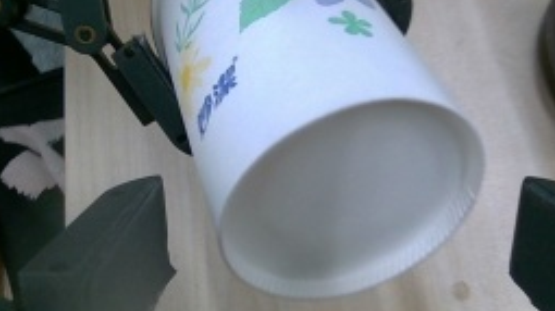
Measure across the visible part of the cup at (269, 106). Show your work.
Actual size ≈ 4.6 cm
Endpoints: (189, 132), (419, 59)
Size in the image = √((419 − 189)² + (132 − 59)²) = 241 px
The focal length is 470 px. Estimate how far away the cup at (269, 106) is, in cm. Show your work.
Distance from the camera = focal length × actual size ÷ size in the image = 470 × 4.6 ÷ 241 = 9.0 cm
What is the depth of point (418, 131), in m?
0.086
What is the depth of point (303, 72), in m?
0.080
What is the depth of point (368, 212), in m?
0.098
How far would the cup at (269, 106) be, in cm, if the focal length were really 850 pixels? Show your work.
Distance from the camera = focal length × actual size ÷ size in the image = 850 × 4.6 ÷ 241 = 16.2 cm
